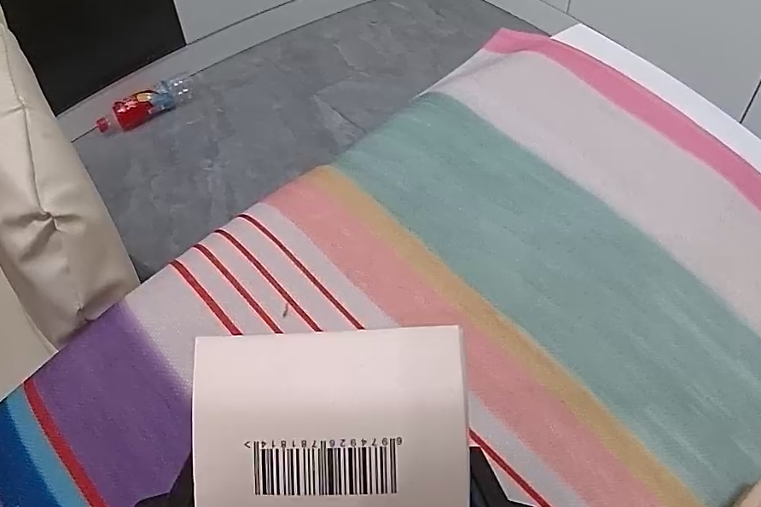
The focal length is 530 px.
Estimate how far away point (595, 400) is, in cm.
17.4
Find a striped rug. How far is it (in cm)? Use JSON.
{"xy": [678, 327], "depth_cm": 18.5}
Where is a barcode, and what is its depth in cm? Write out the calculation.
Location: (361, 466)
Opposite edges: (252, 470), (396, 465)
Apparent size = sqrt((396 - 252)^2 + (470 - 465)^2) = 144 px
Actual size ≈ 2.5 cm
Distance from the camera = focal length * actual size / apparent size = 530 * 2.5 / 144 = 9.2 cm
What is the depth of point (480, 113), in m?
0.25
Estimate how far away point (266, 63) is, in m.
1.06
